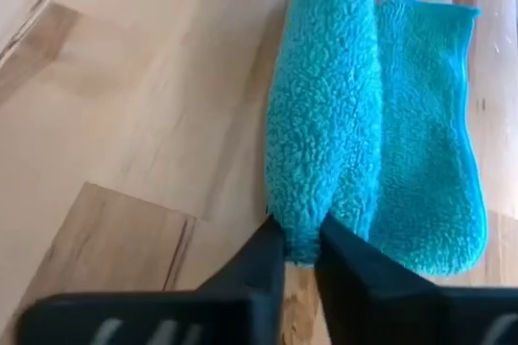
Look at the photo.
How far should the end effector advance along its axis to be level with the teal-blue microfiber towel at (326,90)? 13 millimetres
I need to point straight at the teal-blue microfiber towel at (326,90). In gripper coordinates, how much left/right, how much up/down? right by 8 millimetres; up by 45 millimetres
